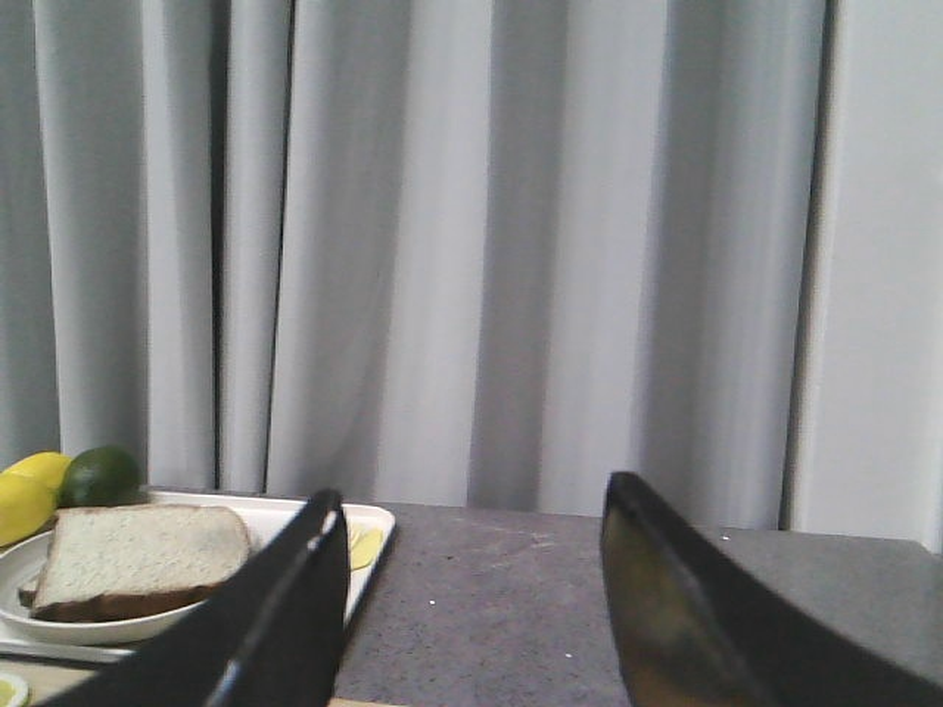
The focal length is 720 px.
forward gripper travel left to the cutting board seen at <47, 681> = 239 millimetres
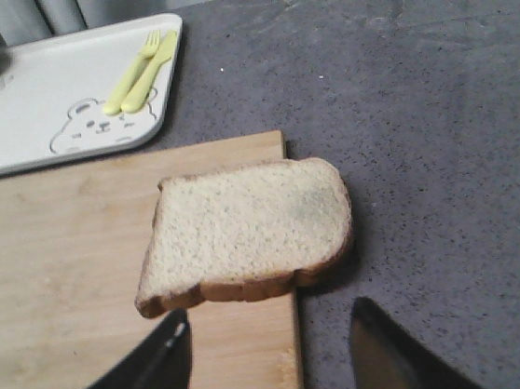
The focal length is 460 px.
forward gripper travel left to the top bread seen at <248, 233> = 177 millimetres
